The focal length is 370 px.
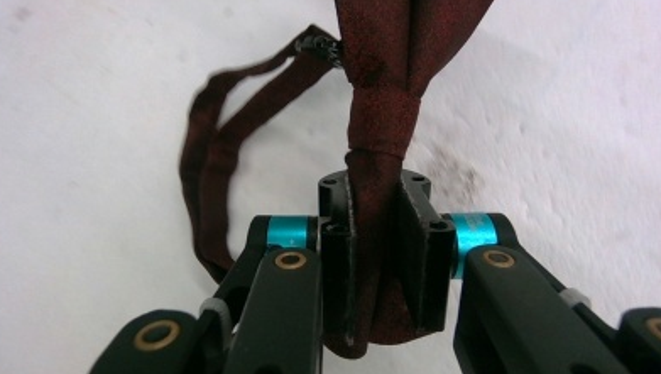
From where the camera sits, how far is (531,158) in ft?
0.472

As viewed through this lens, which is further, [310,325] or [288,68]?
[288,68]

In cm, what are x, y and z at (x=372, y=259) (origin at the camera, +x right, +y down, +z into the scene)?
(1.1, 1.8, 9.3)

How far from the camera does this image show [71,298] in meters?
0.162

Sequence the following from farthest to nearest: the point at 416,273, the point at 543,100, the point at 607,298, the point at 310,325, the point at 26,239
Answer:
the point at 26,239 → the point at 543,100 → the point at 607,298 → the point at 416,273 → the point at 310,325

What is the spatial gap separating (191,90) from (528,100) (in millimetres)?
152

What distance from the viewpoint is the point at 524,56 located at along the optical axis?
15.5 cm

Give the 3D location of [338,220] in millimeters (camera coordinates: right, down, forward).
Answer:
(2, 8, 83)

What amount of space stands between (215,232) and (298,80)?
76 millimetres

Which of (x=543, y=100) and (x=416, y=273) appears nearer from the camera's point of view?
(x=416, y=273)

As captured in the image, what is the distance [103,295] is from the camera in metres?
0.160

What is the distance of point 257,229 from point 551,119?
127 millimetres

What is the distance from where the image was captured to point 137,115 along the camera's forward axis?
18.0 cm

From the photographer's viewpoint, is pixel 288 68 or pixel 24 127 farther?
pixel 24 127

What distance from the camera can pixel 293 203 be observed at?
0.513ft

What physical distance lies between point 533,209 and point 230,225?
0.122 meters

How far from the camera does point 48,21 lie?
0.676ft

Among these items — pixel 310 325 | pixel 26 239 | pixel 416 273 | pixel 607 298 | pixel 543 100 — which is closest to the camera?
pixel 310 325

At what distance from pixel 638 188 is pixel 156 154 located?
0.200 meters

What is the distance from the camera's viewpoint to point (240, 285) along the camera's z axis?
0.241 feet

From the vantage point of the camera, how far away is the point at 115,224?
0.550 ft

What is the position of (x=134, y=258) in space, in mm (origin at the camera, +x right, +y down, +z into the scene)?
(-86, 31, 162)

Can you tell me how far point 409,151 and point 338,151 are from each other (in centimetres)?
3.0
